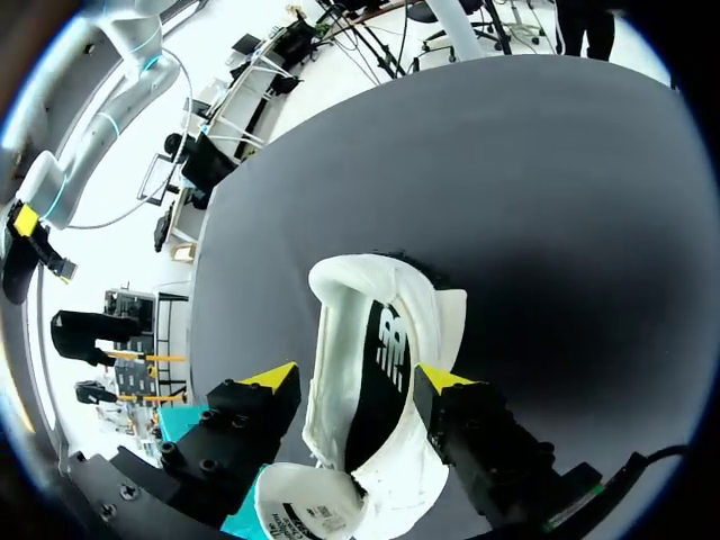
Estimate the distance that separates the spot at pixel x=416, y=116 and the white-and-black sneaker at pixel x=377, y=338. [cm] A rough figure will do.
roughly 27 centimetres
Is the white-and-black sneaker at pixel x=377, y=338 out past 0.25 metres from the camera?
No
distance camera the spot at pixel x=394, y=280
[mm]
127 millimetres, roughly.
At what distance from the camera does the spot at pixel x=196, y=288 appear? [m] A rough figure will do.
Depth: 0.63 metres.
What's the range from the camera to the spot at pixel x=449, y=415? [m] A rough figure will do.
About 0.07 metres.
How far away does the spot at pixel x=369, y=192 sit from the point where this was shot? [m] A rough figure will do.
I'd estimate 0.27 metres.
